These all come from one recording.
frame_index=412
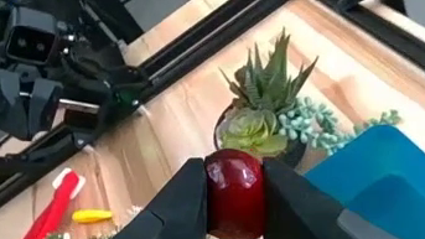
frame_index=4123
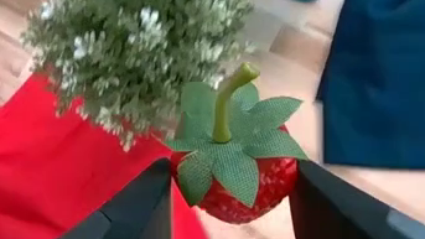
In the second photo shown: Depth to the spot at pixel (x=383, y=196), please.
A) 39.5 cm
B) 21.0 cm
A)

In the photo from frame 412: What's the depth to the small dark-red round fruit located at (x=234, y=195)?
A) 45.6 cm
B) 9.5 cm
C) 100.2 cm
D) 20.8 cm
B)

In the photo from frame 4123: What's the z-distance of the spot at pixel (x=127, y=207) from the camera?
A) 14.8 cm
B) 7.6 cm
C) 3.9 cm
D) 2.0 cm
B)

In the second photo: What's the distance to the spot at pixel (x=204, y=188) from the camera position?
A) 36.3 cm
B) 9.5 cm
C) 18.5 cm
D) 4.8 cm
B)

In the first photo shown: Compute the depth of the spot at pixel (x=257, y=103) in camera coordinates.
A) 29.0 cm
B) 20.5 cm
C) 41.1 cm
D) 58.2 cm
C)

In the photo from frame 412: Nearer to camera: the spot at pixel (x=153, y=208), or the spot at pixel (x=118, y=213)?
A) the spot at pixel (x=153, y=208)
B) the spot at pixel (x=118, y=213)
A)

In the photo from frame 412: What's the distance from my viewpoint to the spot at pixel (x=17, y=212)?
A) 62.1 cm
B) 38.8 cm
A)

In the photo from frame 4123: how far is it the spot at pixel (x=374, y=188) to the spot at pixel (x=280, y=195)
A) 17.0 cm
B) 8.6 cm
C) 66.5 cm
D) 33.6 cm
D)

